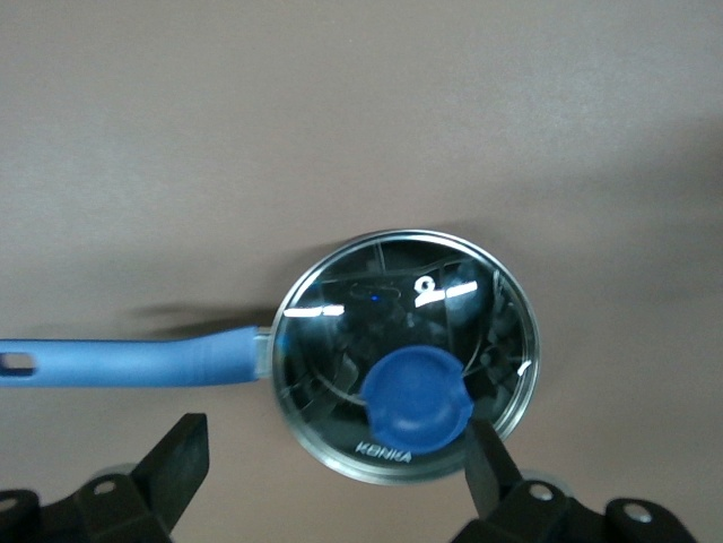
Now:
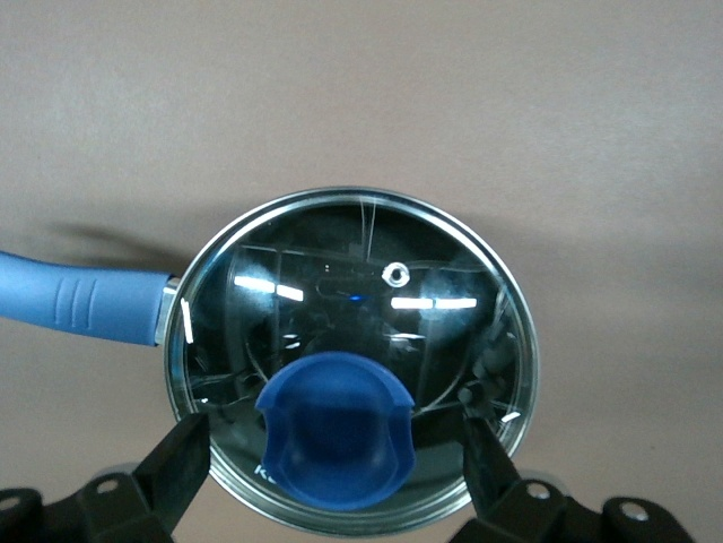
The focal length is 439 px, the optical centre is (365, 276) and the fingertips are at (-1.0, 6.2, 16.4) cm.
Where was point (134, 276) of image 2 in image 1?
[232, 334]
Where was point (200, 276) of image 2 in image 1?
[286, 321]
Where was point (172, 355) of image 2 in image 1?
[275, 383]
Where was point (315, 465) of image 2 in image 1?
[408, 426]
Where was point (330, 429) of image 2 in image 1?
[412, 400]
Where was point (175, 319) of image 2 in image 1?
[275, 356]
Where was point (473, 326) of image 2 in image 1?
[483, 305]
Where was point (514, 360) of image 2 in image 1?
[518, 321]
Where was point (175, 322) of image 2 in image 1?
[276, 358]
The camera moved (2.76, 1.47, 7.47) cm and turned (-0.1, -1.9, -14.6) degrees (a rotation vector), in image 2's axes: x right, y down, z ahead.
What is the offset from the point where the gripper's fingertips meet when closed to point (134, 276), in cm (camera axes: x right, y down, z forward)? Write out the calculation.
In image 1: (232, 334)
Lens distortion: small
Without the rotation = (232, 334) rotated by (0.1, 1.9, 14.6) degrees = (238, 299)
Disparity in x = 238 - 134 = 104 px
Pixels from centre = 238 - 365 = -127 px
Depth = (focal length · move right - pixels from centre · move ahead) / disparity = (439 · 2.76 - (-127) · 7.47) / 104 = (1211.64 - (-948.69)) / 104 = 2160.33 / 104 = 20.8 cm
Right of the camera = (x - centre x) · depth / focal length = (134 - 365) · 20.8 / 439 = -10.9 cm
Down from the camera = (y - centre y) · depth / focal length = (276 - 276) · 20.8 / 439 = 0.0 cm
Offset = (right, down, depth) - fingertips = (-10.9, 0.0, 20.8) - (-1.0, 6.2, 16.4) = (-9.9, -6.2, 4.4) cm
Is that point where the fingertips would close? no
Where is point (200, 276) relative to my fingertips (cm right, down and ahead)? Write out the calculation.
In image 1: (286, 321)
Lens distortion: small
Without the rotation = (286, 321) rotated by (0.1, 1.9, 14.6) degrees = (292, 301)
Disparity in x = 292 - 200 = 92 px
Pixels from centre = 292 - 365 = -73 px
Depth = (focal length · move right - pixels from centre · move ahead) / disparity = (439 · 2.76 - (-73) · 7.47) / 92 = (1211.64 - (-545.31)) / 92 = 1756.95 / 92 = 19.1 cm
Right of the camera = (x - centre x) · depth / focal length = (200 - 365) · 19.1 / 439 = -7.2 cm
Down from the camera = (y - centre y) · depth / focal length = (276 - 276) · 19.1 / 439 = 0.0 cm
Offset = (right, down, depth) - fingertips = (-7.2, 0.0, 19.1) - (-1.0, 6.2, 16.4) = (-6.2, -6.2, 2.7) cm
Is that point where the fingertips would close? no
